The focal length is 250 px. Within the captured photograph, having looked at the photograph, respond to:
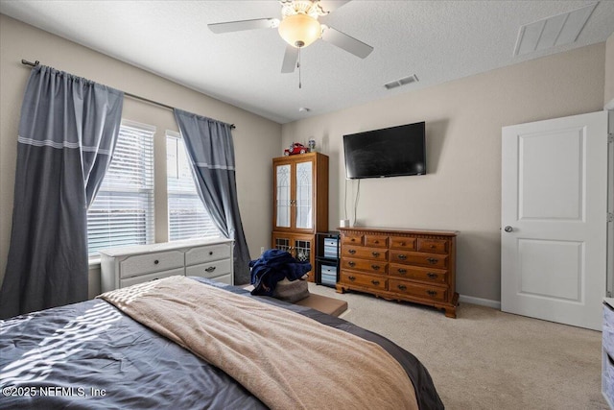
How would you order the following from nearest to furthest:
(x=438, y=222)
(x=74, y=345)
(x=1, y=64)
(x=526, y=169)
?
(x=74, y=345) → (x=1, y=64) → (x=526, y=169) → (x=438, y=222)

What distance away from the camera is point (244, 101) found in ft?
12.2

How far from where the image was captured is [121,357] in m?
0.96

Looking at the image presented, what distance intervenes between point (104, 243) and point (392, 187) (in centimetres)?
356

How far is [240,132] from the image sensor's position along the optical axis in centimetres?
398

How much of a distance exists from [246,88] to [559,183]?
3712mm

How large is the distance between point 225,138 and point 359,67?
208 cm

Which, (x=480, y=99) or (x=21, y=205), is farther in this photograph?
(x=480, y=99)

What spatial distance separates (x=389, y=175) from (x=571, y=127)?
181cm

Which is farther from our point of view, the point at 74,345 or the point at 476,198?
the point at 476,198

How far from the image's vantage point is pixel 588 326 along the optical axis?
7.76 feet

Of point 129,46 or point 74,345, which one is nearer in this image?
point 74,345

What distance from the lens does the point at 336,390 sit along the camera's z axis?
0.75 m

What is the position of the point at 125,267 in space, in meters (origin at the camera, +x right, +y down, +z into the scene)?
(-1.68, 0.58, 2.29)

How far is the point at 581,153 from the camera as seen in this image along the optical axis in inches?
94.3

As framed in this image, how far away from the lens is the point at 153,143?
2.99 meters

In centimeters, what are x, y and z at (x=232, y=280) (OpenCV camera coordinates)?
(-99, 101, 330)

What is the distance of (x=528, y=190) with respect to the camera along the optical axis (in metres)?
2.63

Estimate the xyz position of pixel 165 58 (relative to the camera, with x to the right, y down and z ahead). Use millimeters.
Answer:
(-1513, -1570, 2648)

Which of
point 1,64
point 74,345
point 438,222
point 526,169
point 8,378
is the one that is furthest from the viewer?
point 438,222

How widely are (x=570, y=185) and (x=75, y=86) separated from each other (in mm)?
4886

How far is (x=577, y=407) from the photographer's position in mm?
1477

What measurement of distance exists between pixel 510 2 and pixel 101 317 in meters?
3.46
